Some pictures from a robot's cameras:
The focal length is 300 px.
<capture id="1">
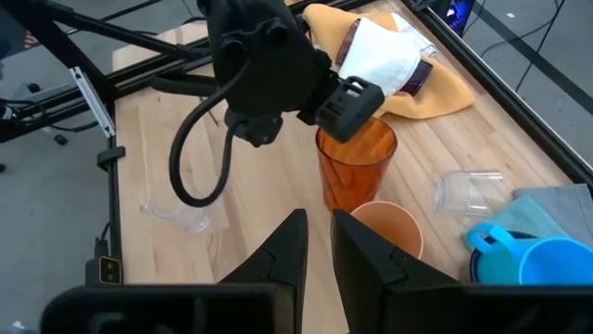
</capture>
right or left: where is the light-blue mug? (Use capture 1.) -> right
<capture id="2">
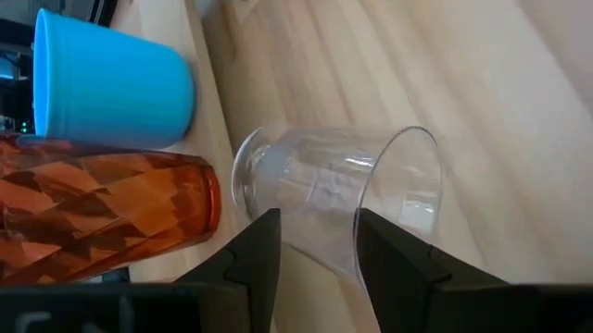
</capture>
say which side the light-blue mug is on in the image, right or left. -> left
